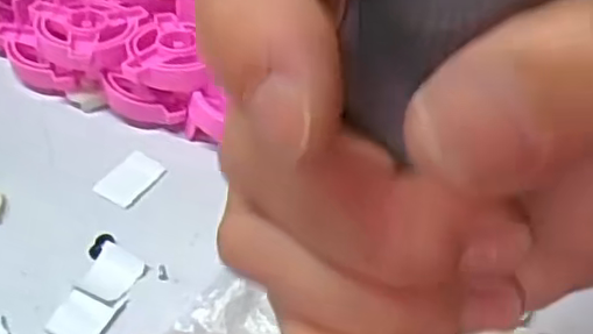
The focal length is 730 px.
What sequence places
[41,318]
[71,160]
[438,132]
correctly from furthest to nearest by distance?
[71,160], [41,318], [438,132]

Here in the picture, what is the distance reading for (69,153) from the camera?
356 millimetres

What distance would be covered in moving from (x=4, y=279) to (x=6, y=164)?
2.55 inches

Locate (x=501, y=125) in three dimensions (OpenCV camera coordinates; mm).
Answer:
(25, -5, 90)

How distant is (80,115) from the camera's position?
0.371m

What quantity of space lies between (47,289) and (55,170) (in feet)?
0.214

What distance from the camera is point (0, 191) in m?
0.342

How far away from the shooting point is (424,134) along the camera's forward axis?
3.53 inches

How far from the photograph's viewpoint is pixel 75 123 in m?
0.368

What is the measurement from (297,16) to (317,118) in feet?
0.045

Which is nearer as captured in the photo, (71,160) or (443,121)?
(443,121)

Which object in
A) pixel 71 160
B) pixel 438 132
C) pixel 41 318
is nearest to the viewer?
pixel 438 132

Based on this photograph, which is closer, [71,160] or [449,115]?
[449,115]

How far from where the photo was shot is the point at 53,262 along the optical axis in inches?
12.48

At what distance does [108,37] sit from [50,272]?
121 mm

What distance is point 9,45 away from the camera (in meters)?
0.379

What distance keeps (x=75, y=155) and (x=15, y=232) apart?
0.155 feet

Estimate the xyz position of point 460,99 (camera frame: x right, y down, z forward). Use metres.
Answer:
(0.020, -0.008, 0.090)

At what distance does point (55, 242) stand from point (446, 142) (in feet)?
0.875

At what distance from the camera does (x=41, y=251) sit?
12.60 inches

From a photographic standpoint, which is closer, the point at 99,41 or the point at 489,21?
the point at 489,21

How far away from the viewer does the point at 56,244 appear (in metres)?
0.323

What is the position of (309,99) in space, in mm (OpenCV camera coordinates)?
(2, -8, 92)
